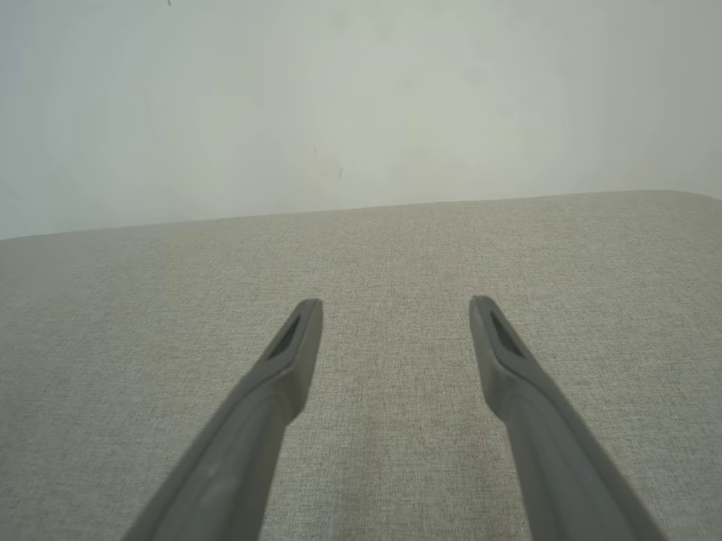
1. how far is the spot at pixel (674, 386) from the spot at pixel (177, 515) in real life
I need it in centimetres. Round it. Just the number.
23
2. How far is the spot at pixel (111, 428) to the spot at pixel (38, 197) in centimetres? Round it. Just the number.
73
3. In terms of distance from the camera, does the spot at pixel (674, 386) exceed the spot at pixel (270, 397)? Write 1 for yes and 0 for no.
1
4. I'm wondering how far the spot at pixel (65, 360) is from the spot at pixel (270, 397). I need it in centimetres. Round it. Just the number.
26
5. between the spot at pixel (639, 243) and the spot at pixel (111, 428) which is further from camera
spot at pixel (639, 243)
